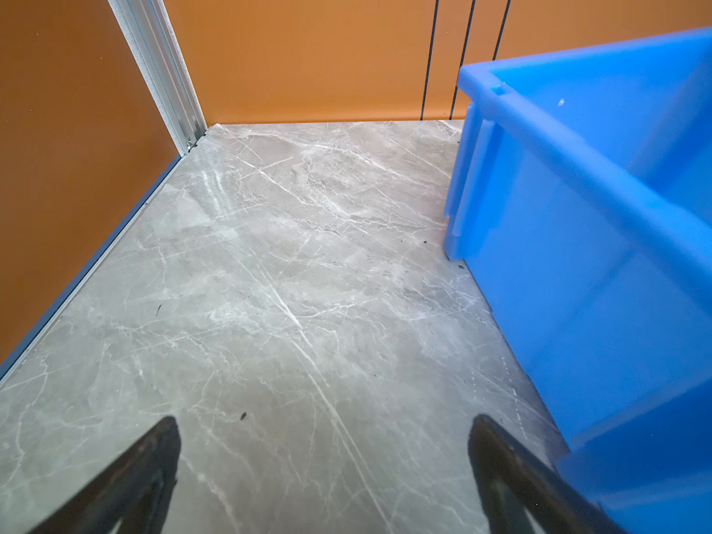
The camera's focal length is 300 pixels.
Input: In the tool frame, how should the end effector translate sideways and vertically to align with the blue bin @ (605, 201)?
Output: Right by 91 millimeters and up by 61 millimeters.
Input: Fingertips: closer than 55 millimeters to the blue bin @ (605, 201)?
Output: No.
